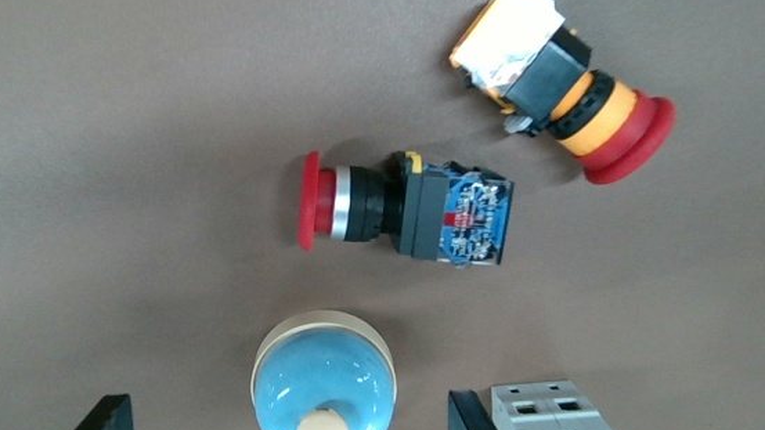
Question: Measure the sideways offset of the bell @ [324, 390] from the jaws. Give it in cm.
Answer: Around 1.1 centimetres to the right.

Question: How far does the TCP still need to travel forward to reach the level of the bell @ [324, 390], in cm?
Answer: About 4.1 centimetres along the axis.

